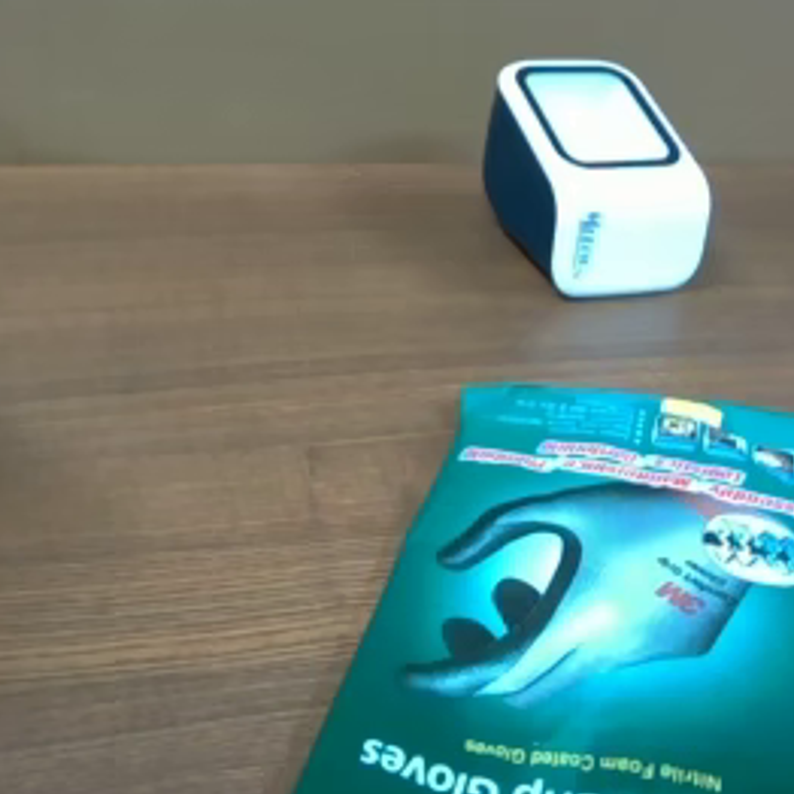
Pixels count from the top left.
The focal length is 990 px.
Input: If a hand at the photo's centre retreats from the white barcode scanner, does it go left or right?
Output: Left
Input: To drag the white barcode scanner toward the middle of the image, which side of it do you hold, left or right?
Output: Left
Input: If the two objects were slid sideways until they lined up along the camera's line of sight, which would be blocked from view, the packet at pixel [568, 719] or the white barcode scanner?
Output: The white barcode scanner
